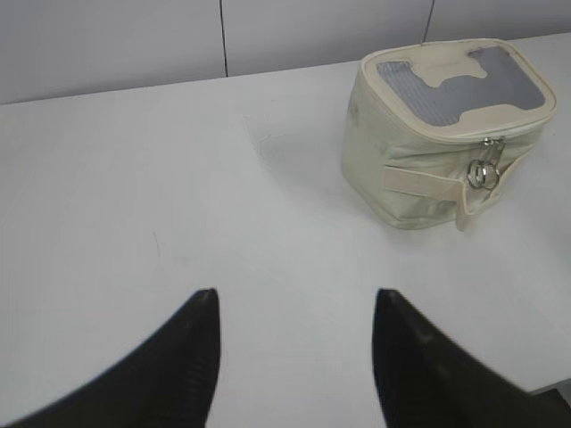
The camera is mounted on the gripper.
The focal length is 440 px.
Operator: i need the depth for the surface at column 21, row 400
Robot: 351 millimeters
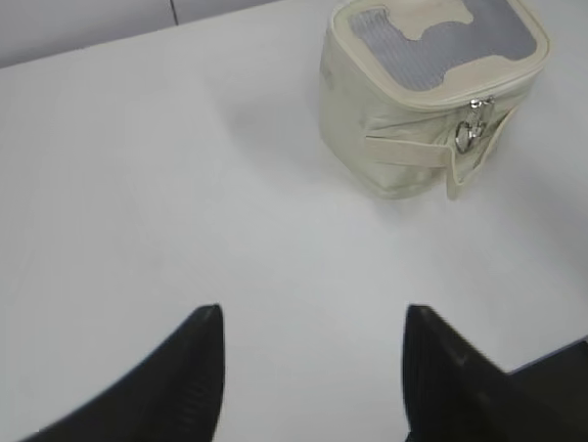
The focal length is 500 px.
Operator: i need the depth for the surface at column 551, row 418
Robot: 75 millimeters
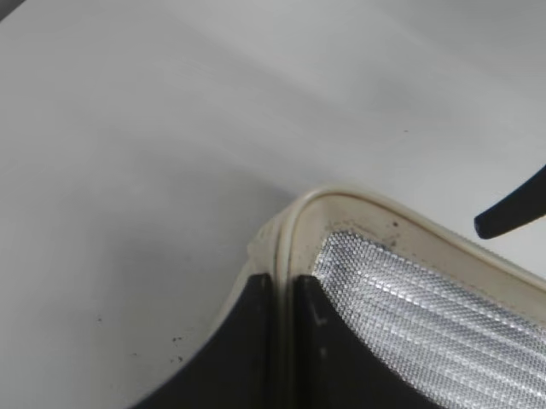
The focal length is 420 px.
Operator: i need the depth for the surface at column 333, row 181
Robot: 297 millimeters
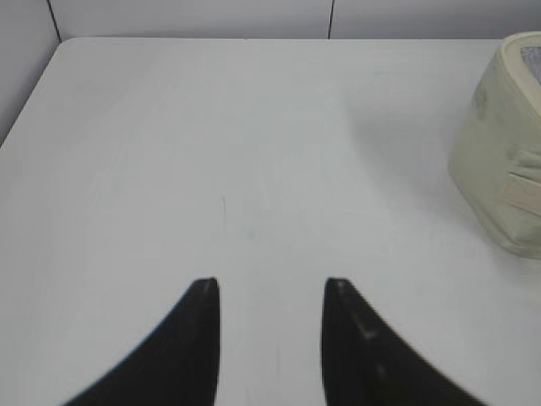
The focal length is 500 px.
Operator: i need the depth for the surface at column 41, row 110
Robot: 592 millimeters
